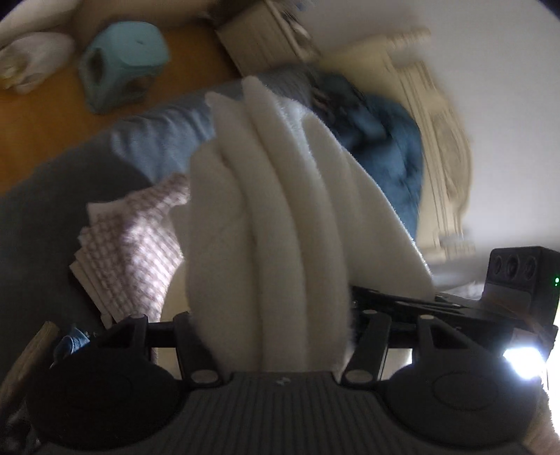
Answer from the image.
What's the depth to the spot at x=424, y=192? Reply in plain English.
5.5ft from the camera.
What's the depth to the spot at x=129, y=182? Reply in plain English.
1.3ft from the camera.
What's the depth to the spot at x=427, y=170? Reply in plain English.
5.2ft from the camera.
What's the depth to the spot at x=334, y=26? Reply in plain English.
4.1ft from the camera.
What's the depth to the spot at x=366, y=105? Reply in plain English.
4.4ft from the camera.
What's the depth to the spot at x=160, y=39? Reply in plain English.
2.3ft from the camera.
